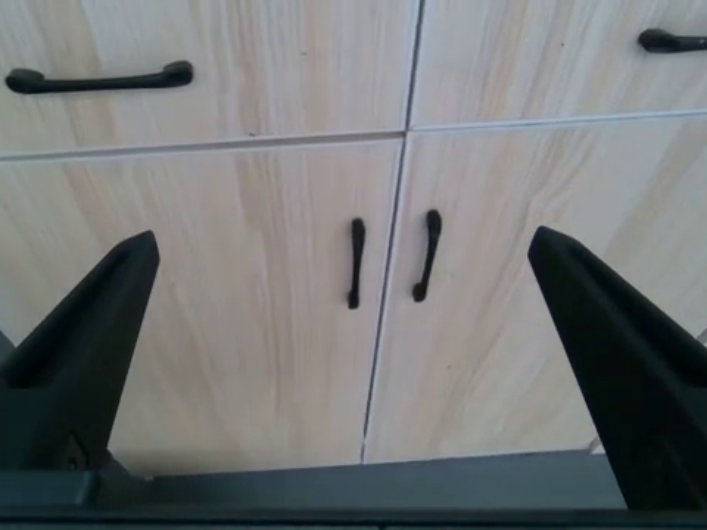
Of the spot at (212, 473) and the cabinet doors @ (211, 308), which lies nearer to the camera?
the cabinet doors @ (211, 308)
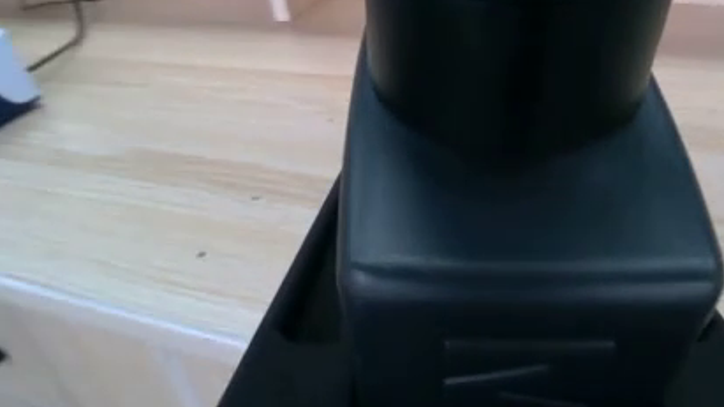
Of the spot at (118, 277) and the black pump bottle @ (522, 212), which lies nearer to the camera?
the black pump bottle @ (522, 212)
